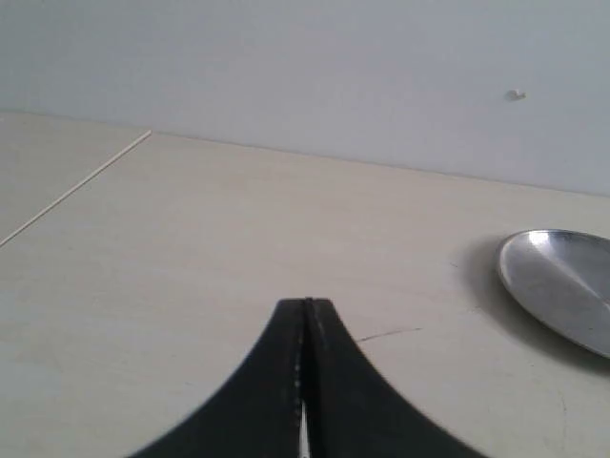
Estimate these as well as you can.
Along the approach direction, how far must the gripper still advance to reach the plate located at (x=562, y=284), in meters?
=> 0.310 meters
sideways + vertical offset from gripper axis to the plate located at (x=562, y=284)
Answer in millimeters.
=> 254 millimeters right / 163 millimeters down
